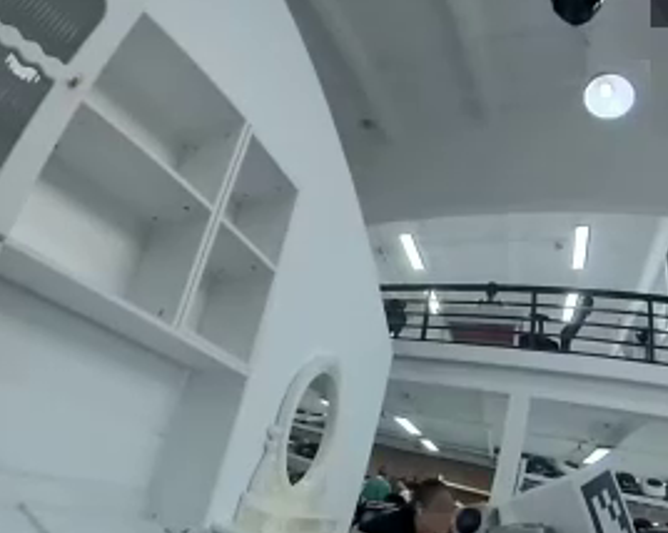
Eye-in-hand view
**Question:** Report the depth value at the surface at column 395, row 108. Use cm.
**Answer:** Maybe 509.6 cm.

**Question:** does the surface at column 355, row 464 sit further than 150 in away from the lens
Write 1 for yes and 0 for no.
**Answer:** 0

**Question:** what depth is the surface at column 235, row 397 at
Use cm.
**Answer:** Roughly 94.8 cm from the viewpoint.

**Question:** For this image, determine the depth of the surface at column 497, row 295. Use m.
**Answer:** I'd estimate 5.040 m.

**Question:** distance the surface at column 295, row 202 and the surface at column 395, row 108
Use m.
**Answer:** I get 4.360 m.

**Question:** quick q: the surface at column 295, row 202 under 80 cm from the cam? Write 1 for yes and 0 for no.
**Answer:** 0

